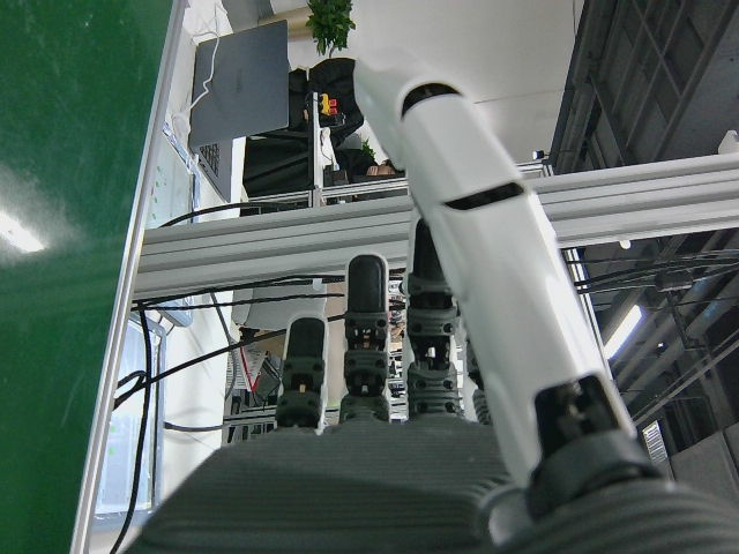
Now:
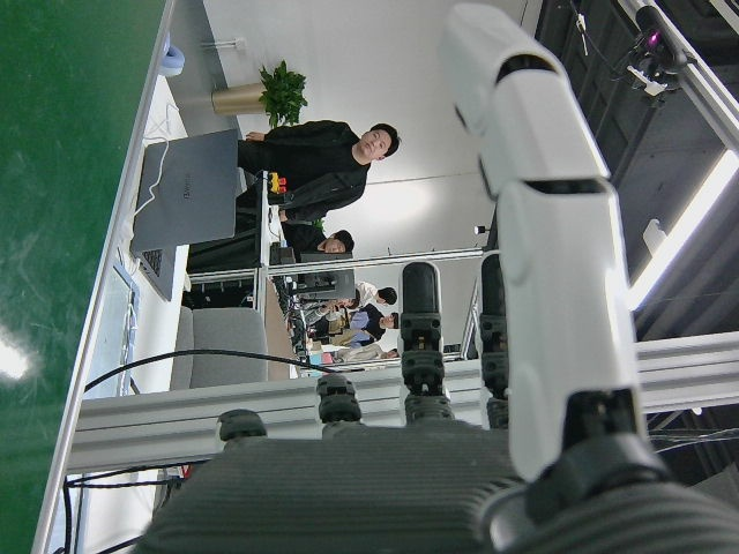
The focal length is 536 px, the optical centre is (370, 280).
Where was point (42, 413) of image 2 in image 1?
[115, 180]
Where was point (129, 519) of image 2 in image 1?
[204, 399]
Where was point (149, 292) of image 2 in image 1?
[208, 189]
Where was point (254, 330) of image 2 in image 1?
hidden
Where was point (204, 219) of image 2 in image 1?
[258, 111]
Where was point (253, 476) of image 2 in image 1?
on the gripper
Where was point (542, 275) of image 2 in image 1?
moved
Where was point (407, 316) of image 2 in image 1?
moved
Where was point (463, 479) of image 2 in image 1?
on the gripper
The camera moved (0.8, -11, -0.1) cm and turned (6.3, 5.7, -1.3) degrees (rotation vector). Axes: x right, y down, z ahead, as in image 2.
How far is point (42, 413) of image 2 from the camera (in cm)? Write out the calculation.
Same point in image 1: (115, 180)
Lens distortion: small
Without the rotation = (115, 180) rotated by (-6.3, -5.7, 1.3) degrees = (53, 230)
Shift in y = 230 − 413 = -183 px
Pixels from centre = 230 − 280 = -50 px
Depth = (focal length × move down − pixels from centre × move ahead) ÷ shift = (536 × (-11) − (-50) × (-0.1)) ÷ (-183) = (-5896 − 5) ÷ (-183) = -5901 ÷ (-183) = 32.2 cm
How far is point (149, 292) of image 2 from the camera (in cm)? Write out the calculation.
Same point in image 1: (208, 189)
Lens distortion: small
Without the rotation = (208, 189) rotated by (-6.3, -5.7, 1.3) degrees = (152, 242)
Shift in y = 242 − 292 = -50 px
Pixels from centre = 242 − 280 = -38 px
Depth = (focal length × move down − pixels from centre × move ahead) ÷ shift = (536 × (-11) − (-38) × (-0.1)) ÷ (-50) = (-5896 − 3.8) ÷ (-50) = -5899.8 ÷ (-50) = 118.0 cm
